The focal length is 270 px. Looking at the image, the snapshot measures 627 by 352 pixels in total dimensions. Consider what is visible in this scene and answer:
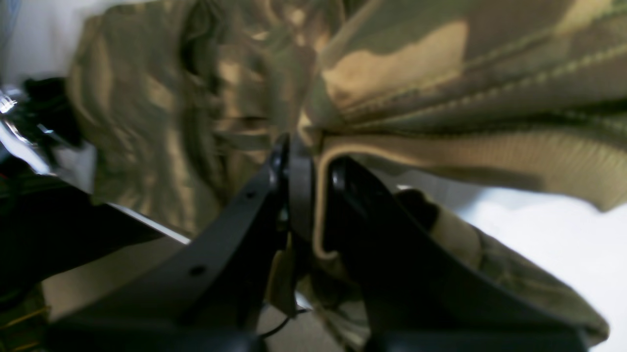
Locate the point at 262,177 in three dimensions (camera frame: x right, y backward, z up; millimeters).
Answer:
(-17, -90, 0)

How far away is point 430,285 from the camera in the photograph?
0.173 feet

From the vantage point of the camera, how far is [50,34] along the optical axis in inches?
13.81

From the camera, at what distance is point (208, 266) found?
2.27 inches

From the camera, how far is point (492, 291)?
51mm

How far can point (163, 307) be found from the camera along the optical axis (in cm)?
4.8

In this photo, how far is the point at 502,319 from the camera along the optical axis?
0.046 m

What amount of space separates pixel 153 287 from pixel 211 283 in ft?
0.037

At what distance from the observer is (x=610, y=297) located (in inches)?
5.55

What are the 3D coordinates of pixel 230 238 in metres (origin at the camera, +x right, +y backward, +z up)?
(-0.021, -0.066, -0.015)

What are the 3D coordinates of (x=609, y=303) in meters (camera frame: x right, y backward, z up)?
(0.160, -0.142, -0.069)

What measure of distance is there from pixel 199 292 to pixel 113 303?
1.5cm

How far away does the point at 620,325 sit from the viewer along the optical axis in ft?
0.466

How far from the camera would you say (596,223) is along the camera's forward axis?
13.8 cm
